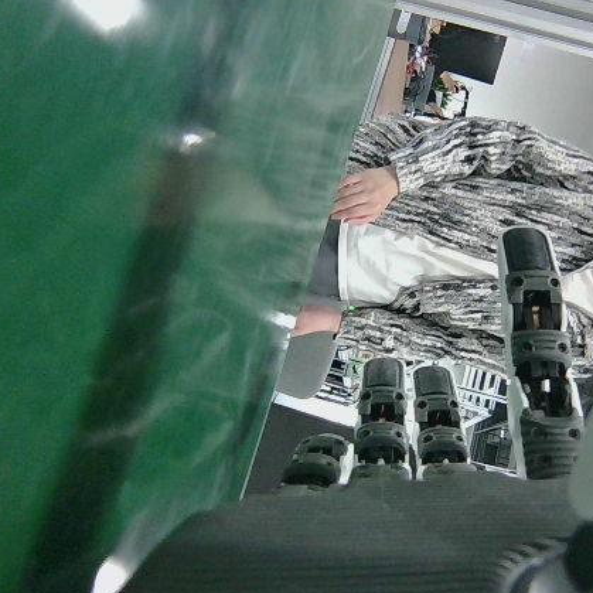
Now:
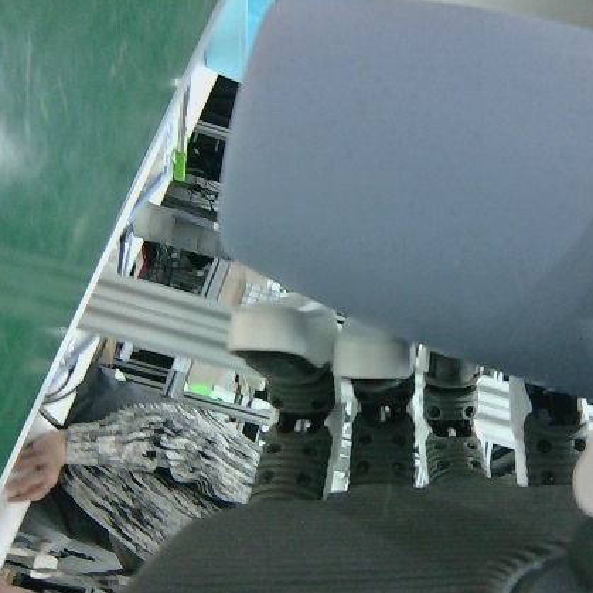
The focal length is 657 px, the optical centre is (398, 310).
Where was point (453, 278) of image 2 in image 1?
out of view
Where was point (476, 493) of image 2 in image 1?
on the gripper
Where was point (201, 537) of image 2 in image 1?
on the gripper
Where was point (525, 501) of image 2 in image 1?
on the gripper
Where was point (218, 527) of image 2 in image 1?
on the gripper
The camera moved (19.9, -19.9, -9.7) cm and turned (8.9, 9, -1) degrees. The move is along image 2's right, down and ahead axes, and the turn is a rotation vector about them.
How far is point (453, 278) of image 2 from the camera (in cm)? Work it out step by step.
Same point in image 1: out of view, so can't triangulate
Estimated depth: about 11.0 cm
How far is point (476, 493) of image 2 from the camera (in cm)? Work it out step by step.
Same point in image 1: it moves with the camera, so can't triangulate
Estimated depth: about 10.9 cm
